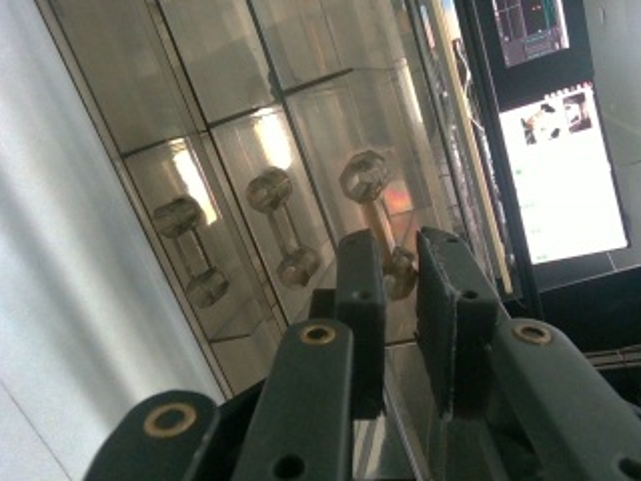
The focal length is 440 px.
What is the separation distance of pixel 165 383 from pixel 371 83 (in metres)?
0.117

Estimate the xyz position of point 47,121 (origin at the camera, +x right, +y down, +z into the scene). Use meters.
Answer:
(-0.078, -0.034, 0.131)

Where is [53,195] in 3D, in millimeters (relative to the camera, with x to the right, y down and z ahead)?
(-74, -13, 128)

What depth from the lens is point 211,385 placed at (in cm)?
16.7

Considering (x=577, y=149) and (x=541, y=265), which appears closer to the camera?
(x=577, y=149)

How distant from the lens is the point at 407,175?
0.334 ft

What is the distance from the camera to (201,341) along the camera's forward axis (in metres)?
0.165

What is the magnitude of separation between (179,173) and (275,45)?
6.1 cm

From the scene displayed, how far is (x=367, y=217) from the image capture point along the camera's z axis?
0.353 feet

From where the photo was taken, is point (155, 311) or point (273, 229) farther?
point (155, 311)

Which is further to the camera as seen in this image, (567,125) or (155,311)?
(567,125)

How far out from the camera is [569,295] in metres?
1.254

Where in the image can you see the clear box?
[235, 151]

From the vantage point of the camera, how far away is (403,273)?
0.353ft

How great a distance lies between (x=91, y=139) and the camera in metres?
0.143

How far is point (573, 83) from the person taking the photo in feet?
4.291

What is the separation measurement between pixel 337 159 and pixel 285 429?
0.228 feet

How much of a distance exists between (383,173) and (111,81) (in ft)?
0.303
